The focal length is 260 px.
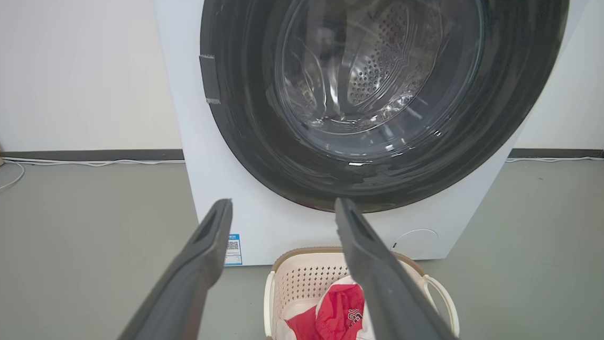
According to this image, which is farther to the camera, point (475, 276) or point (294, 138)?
point (475, 276)

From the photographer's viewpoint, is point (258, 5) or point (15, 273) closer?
point (258, 5)

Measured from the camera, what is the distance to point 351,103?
446mm

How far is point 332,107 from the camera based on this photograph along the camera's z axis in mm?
443

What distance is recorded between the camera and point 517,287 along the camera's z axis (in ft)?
2.081

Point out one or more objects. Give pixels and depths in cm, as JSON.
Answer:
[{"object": "basket", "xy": [305, 281], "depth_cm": 54.8}]

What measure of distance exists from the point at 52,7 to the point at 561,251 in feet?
5.616

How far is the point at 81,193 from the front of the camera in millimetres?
852

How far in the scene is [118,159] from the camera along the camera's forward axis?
105.0 cm

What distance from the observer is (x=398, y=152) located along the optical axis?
1.527 feet

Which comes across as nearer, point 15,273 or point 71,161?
point 15,273

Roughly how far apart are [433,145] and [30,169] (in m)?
1.410

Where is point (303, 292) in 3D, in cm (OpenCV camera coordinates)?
(0.1, 27.1, 55.5)

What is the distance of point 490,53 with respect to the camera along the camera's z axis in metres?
0.394

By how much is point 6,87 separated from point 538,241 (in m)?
1.857

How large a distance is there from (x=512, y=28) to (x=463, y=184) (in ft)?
0.928

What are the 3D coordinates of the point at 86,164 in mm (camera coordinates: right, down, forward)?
(-893, -24, 1006)

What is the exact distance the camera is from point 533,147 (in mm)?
1216
